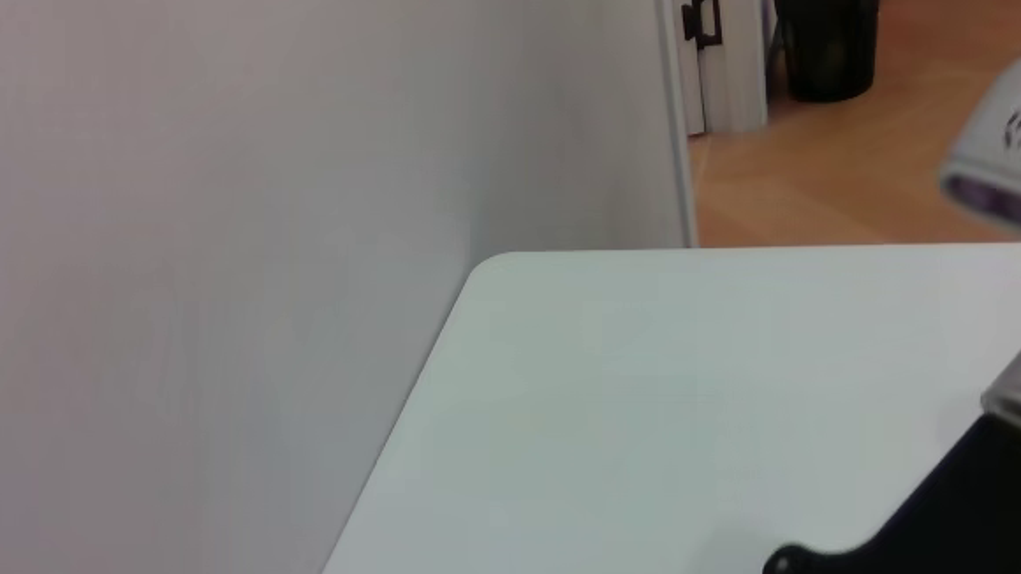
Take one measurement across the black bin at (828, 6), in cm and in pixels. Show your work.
Real size ≈ 17.5 cm
Edges: (782, 32), (875, 32)
Size in pixels = 875 - 782 = 93 px
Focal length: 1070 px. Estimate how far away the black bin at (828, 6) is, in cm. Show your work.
Distance from the camera = focal length * real size / size in pixels = 1070 * 17.5 / 93 = 201.3 cm
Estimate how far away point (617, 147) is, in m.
1.150
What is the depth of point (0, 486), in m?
0.374
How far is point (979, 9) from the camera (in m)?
2.318
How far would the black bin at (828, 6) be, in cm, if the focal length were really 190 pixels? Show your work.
Distance from the camera = focal length * real size / size in pixels = 190 * 17.5 / 93 = 35.8 cm
